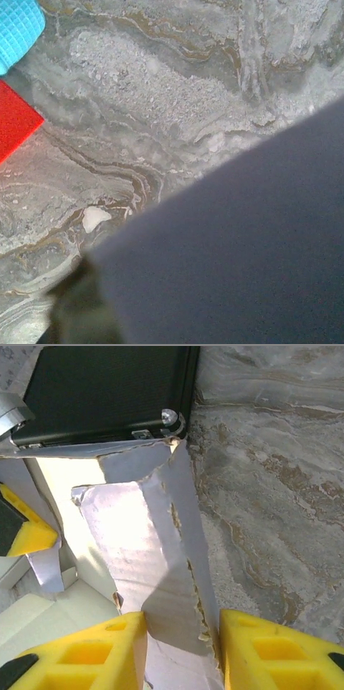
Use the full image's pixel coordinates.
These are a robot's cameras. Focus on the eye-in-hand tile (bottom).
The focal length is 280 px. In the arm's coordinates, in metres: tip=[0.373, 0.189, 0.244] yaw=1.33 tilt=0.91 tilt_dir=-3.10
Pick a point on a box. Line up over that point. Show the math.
Box: at (107, 389)
Where the gripper would land: (183, 624)
Error right in the image ≈ -0.161 m
Error up in the image ≈ 0.330 m
Image right, in the arm's axes = (cos(yaw), sin(yaw)) = (cos(1.33), sin(1.33)) = (0.238, 0.971)
Image up, in the arm's axes = (-sin(yaw), cos(yaw)) = (-0.971, 0.238)
Move = error right × image right + error up × image up = -0.161 × (0.238, 0.971) + 0.330 × (-0.971, 0.238) = (-0.359, -0.078) m
Target = tip + move = (0.373, 0.189) + (-0.359, -0.078) = (0.014, 0.111) m
Distance to move = √((-0.359)² + (-0.078)²) = 0.367 m
Lined up to begin with (within 0.02 m)? 0.367 ≥ 0.02, so no
